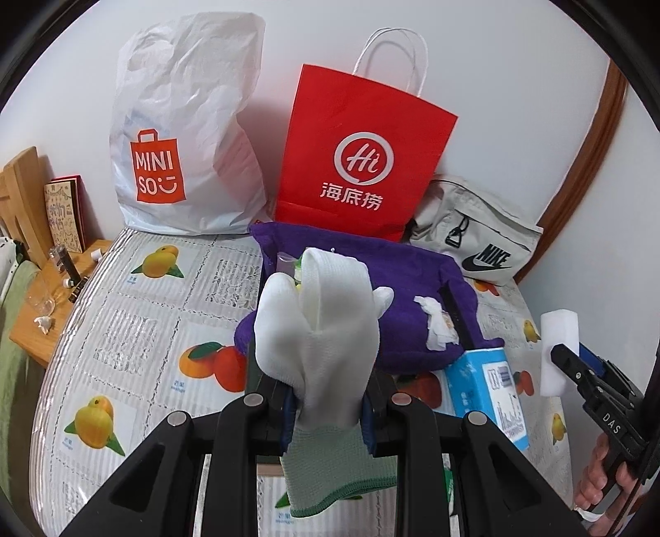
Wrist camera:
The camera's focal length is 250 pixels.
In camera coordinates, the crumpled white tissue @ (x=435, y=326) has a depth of 35 cm.
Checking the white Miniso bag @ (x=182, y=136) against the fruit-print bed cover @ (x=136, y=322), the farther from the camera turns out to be the fruit-print bed cover.
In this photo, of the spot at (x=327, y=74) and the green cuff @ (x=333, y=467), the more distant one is the spot at (x=327, y=74).
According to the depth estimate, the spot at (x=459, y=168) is 45 cm from the camera.
